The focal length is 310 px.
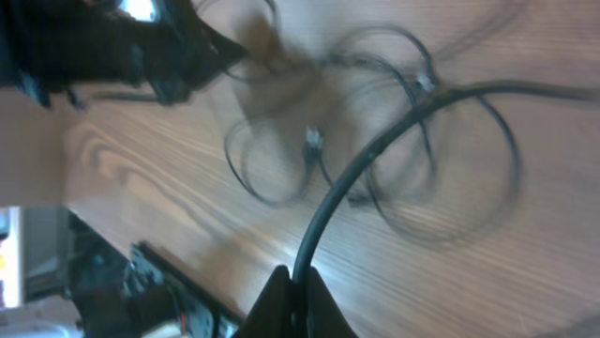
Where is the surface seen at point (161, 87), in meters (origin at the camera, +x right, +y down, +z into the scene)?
(-0.137, -0.081, 0.306)

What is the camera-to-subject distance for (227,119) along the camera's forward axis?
0.401 metres

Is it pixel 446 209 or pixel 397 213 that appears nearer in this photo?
pixel 446 209

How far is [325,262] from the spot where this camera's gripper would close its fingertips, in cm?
24.2

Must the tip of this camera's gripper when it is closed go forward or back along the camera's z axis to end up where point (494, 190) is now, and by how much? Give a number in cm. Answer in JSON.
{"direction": "forward", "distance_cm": 13.7}

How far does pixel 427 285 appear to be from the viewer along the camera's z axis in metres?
0.266

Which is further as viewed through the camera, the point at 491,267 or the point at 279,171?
the point at 279,171

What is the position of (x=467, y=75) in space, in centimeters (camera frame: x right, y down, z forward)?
(13.4, -7.3, 23.7)

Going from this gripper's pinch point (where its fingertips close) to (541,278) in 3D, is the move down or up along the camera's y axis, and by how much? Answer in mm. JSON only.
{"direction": "down", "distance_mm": 45}

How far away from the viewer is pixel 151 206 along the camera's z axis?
53.0cm

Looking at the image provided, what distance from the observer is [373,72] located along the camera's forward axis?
0.281 meters

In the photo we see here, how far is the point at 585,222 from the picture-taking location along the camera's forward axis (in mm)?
203

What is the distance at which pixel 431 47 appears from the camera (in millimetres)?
251

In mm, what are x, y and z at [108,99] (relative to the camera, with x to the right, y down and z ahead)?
(-374, -134, 597)

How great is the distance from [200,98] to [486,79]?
1.138 feet

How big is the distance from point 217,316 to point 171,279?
0.107 metres

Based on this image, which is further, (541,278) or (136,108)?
(136,108)

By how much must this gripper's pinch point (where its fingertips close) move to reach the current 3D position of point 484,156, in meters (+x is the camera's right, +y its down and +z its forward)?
(0.145, -0.044, 0.139)

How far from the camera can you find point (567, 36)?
0.202 metres

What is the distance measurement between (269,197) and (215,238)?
0.125 m

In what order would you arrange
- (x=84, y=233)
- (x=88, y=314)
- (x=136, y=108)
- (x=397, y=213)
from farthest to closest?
(x=84, y=233) > (x=136, y=108) > (x=88, y=314) > (x=397, y=213)

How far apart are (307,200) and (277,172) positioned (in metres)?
0.051

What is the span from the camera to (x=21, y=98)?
673 millimetres

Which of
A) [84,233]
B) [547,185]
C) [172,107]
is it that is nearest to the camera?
[547,185]

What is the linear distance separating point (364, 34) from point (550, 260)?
23.5 centimetres

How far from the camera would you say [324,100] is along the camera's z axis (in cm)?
31.3

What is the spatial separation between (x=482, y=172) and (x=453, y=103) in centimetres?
5.9
